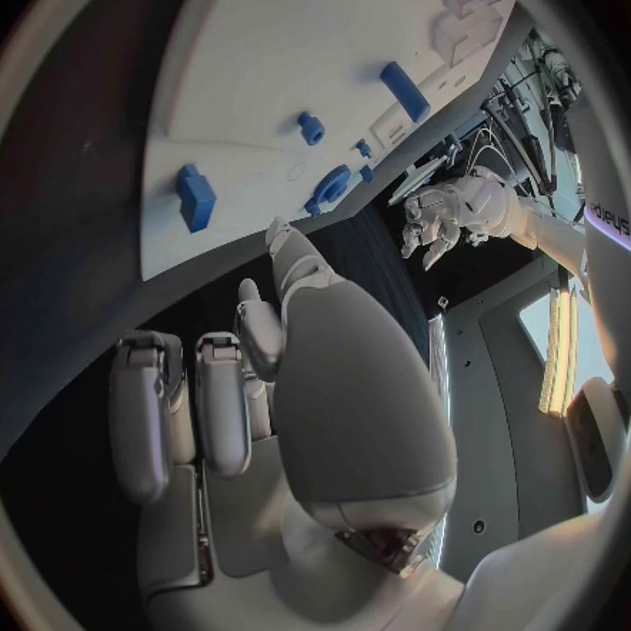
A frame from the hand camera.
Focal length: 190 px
By my estimate, the spot at pixel (183, 183) is 81 millimeters from the camera.
The distance from the camera to the spot at pixel (286, 117) is 96 millimeters.
Looking through the camera, the spot at pixel (217, 154) is about 92 millimeters away.
The camera sees the spot at pixel (270, 126) at a depth of 95 millimeters.
Relative to the camera, the spot at pixel (441, 377) is deeper than the spot at pixel (296, 177) by 1728 millimeters.
The range from the camera to the spot at pixel (370, 271) is 1396 millimeters.
The segment joining the spot at pixel (217, 154) and the spot at pixel (183, 183) has a length of 26 millimeters.
